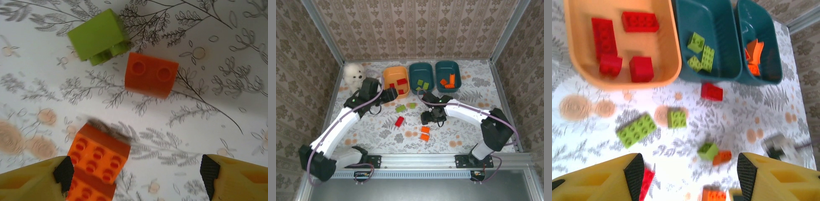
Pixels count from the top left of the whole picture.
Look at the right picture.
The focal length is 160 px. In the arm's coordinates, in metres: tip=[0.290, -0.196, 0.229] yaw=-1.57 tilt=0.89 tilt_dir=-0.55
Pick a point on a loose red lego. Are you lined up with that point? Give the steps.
Loose red lego: at (712, 91)
Going straight down, the gripper lands at: (619, 151)
Error right in the image ≈ 0.181 m
Error up in the image ≈ 0.126 m
Image right, in the arm's axes = (cos(yaw), sin(yaw)) = (cos(-1.57), sin(-1.57)) = (0.001, -1.000)
Image up, in the arm's axes = (-sin(yaw), cos(yaw)) = (1.000, 0.001)
Move = error right × image right + error up × image up = 0.181 × (0.001, -1.000) + 0.126 × (1.000, 0.001) = (0.126, -0.181) m
Goal = tip + move = (0.290, -0.196) + (0.126, -0.181) = (0.416, -0.377) m
Length of the move = √(0.126² + (-0.181)²) = 0.221 m
Lined up (within 0.02 m)? 0.221 ≥ 0.02, so no
